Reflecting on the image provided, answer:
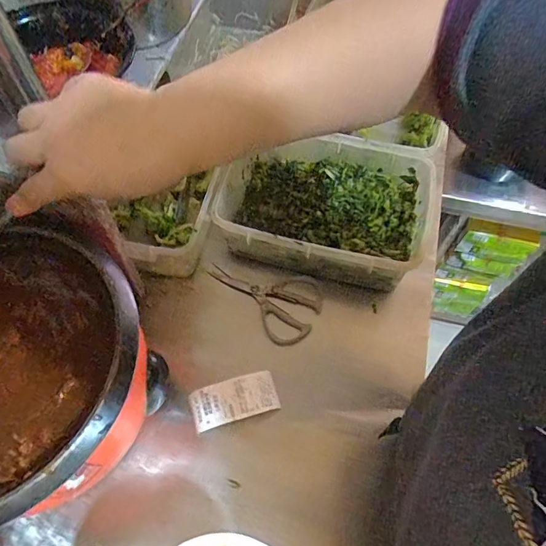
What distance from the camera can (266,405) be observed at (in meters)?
0.594

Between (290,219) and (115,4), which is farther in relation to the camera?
(290,219)

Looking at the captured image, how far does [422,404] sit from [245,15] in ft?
3.521

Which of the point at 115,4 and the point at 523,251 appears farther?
the point at 523,251

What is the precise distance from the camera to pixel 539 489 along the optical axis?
0.238 meters

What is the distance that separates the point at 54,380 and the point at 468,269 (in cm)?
110.9

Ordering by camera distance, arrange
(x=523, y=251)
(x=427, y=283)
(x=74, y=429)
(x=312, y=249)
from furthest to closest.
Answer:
(x=523, y=251), (x=427, y=283), (x=312, y=249), (x=74, y=429)

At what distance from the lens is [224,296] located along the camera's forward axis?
70.4cm

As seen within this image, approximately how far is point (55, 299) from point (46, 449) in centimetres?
15.1

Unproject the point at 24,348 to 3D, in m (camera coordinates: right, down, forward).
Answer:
(-0.250, 0.076, 0.436)

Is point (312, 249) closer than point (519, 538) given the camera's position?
No

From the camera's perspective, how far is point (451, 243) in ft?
3.729

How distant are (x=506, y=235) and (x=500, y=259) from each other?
0.339 ft

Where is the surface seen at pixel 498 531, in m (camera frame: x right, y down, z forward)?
(0.134, 0.153, 0.256)

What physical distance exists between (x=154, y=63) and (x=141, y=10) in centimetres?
6.1

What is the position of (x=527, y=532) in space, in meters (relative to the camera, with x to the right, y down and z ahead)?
(0.140, 0.143, 0.238)

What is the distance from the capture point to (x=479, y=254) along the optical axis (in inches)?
44.59

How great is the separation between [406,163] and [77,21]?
0.511 metres

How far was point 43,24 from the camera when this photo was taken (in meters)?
0.500

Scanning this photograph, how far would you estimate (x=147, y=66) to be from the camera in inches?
21.84

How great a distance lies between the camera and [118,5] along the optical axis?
49.8 cm

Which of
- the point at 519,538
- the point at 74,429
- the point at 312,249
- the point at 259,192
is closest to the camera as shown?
the point at 519,538

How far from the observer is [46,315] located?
1.499ft
